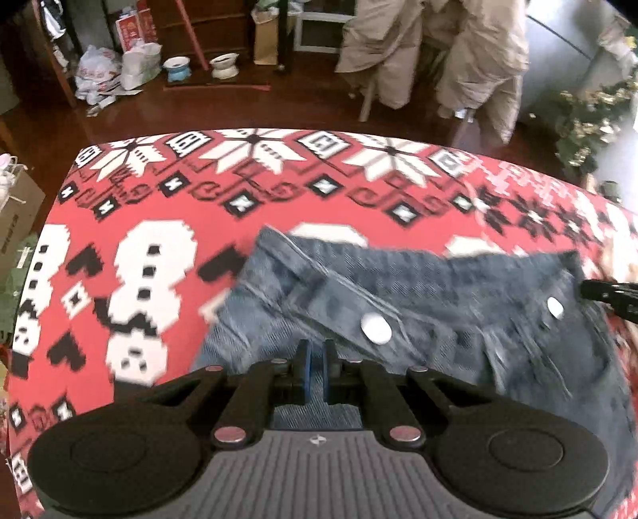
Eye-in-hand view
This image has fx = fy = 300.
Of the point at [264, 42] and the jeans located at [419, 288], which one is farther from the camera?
The point at [264, 42]
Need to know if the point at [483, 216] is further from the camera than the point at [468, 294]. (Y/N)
Y
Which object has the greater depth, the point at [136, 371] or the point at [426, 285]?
The point at [426, 285]
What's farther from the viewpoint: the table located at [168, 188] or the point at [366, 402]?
The table located at [168, 188]
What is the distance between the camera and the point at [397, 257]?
Roughly 211 millimeters
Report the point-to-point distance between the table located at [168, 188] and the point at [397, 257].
Roughly 196 millimeters
